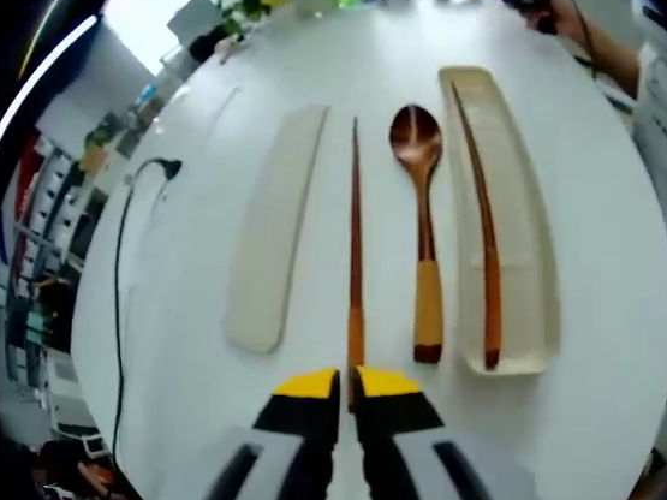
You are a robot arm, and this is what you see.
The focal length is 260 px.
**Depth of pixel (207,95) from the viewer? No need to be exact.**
About 47 cm from the camera.

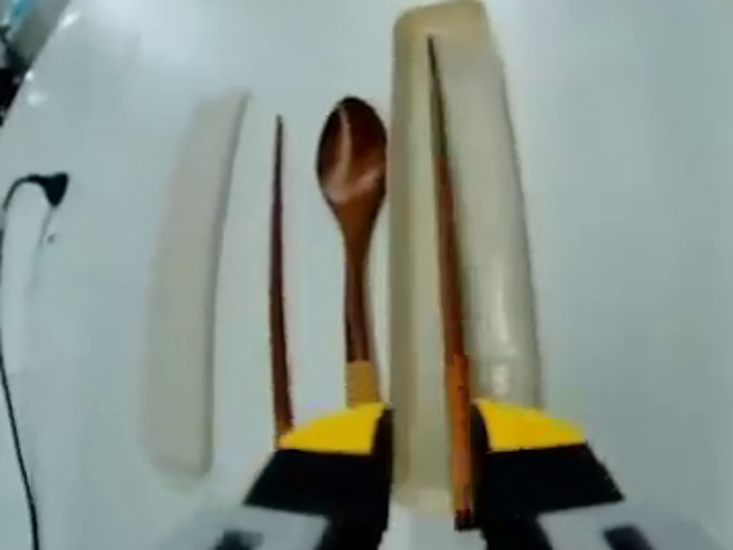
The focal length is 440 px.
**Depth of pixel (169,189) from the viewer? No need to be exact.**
About 27 cm from the camera.

